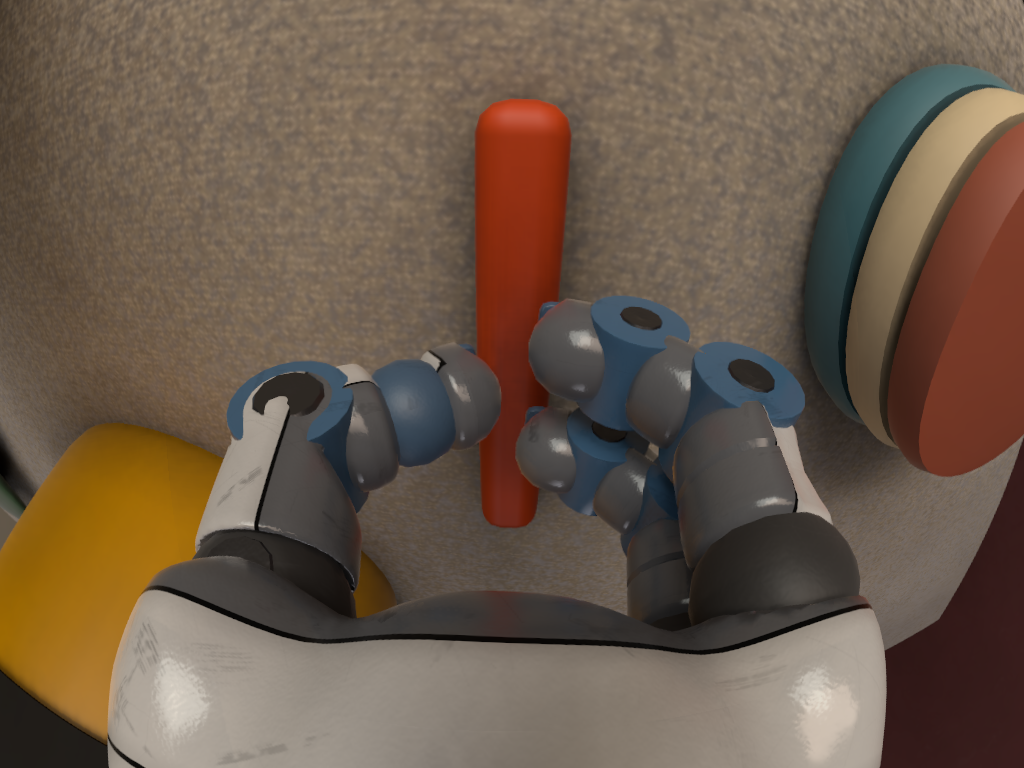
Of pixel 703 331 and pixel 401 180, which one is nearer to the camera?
pixel 401 180

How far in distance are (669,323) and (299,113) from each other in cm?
10.6

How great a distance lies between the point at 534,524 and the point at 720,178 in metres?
0.158

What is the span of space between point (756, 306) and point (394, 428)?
0.114 m

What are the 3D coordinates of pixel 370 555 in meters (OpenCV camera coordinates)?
(-0.077, 0.093, 0.219)

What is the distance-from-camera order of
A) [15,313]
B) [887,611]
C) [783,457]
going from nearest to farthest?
[783,457], [15,313], [887,611]

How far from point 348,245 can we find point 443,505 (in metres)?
0.118

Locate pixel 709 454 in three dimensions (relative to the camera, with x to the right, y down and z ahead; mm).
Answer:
(30, 11, 62)

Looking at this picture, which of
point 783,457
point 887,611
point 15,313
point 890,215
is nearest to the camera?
point 783,457

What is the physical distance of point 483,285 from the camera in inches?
4.23

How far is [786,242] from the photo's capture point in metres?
0.111

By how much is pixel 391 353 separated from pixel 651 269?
0.277 ft

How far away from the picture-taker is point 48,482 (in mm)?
132

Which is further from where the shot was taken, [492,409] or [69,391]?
[69,391]

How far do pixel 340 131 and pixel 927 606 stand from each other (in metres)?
0.815

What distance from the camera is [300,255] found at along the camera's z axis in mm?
118

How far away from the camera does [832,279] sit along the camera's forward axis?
10.2 cm

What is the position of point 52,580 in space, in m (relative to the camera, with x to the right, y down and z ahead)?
(-0.180, 0.077, 0.093)

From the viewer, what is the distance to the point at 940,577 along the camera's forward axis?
310mm

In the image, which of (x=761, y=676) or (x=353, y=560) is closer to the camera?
(x=761, y=676)

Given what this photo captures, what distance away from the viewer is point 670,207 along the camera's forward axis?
0.108 metres

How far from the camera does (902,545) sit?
0.237m

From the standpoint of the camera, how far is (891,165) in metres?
0.076
